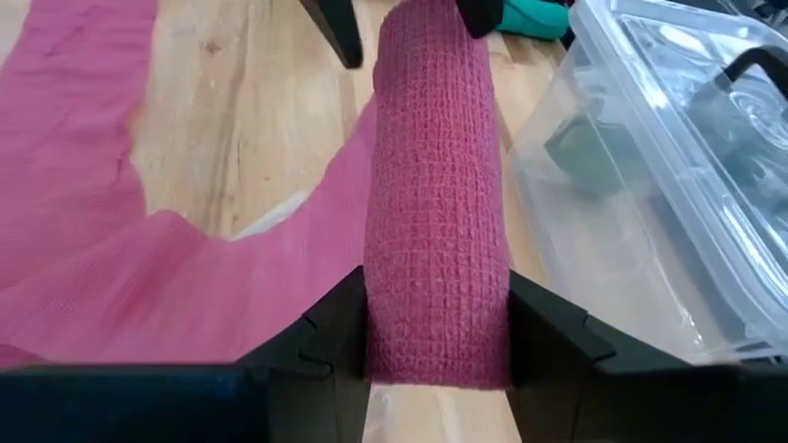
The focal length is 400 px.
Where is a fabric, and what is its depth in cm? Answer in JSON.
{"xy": [436, 254], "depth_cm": 8.2}
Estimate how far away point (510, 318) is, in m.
0.085
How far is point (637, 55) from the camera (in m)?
0.243
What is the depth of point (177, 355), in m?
0.232
